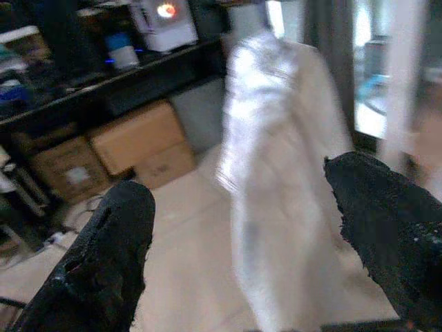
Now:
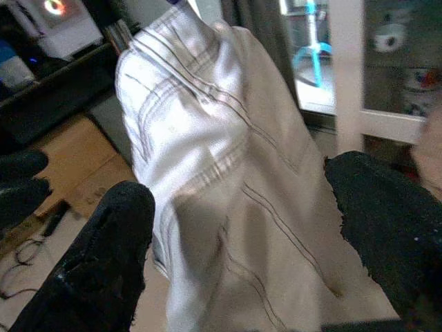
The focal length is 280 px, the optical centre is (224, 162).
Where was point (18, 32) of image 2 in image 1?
[136, 27]
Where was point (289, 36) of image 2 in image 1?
[359, 63]
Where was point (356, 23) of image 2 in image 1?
[412, 59]
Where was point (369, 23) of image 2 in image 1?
[424, 60]
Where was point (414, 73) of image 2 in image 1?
out of view
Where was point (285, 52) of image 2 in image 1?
[353, 77]
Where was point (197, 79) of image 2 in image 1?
[275, 71]
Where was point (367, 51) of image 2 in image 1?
[419, 84]
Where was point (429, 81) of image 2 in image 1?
out of view
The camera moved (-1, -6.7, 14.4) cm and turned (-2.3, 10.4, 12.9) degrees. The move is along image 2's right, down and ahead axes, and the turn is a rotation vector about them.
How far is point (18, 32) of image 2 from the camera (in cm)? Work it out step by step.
Same point in image 1: (136, 27)
Lens distortion: small
Corrected for the turn = (136, 27) rotated by (2.3, -10.4, -12.9) degrees = (40, 32)
Parallax in x = 40 - 18 = 22 px
Pixels from centre = 40 - 224 = -184 px
Depth = (focal length * move right - pixels from centre * move ahead) / parallax = (280 * (-1) - (-184) * 14.4) / 22 = (-280 - (-2649.6)) / 22 = 2369.6 / 22 = 107.7 cm
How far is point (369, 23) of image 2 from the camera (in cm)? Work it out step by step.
Same point in image 1: (424, 60)
Lens distortion: small
Corrected for the turn = (424, 60) rotated by (2.3, -10.4, -12.9) degrees = (333, 24)
Parallax in x = 333 - 369 = -36 px
Pixels from centre = 333 - 224 = 109 px
Depth = (focal length * move right - pixels from centre * move ahead) / parallax = (280 * (-1) - 109 * 14.4) / (-36) = (-280 - 1569.6) / (-36) = -1849.6 / (-36) = 51.4 cm
